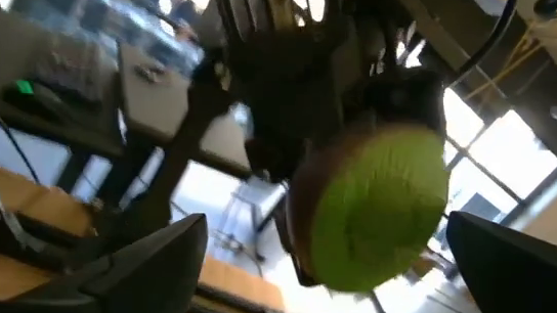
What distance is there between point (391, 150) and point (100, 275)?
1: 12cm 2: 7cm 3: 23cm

2

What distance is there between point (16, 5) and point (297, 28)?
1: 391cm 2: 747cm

1

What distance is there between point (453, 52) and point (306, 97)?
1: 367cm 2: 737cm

1

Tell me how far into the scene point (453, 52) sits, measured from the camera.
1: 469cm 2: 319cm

2

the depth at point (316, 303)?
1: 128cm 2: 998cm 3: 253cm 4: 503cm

3

